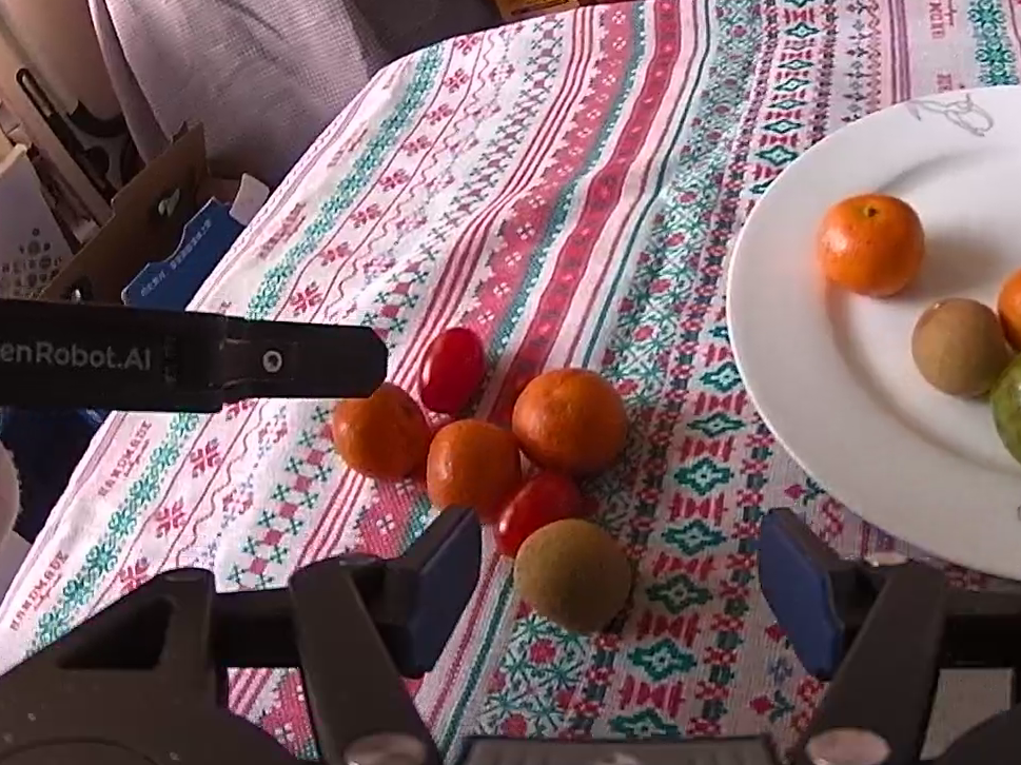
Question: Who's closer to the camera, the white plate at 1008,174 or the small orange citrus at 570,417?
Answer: The small orange citrus.

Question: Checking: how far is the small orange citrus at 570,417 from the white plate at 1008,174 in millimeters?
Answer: 178 millimetres.

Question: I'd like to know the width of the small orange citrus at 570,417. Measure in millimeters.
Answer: 33 millimetres.

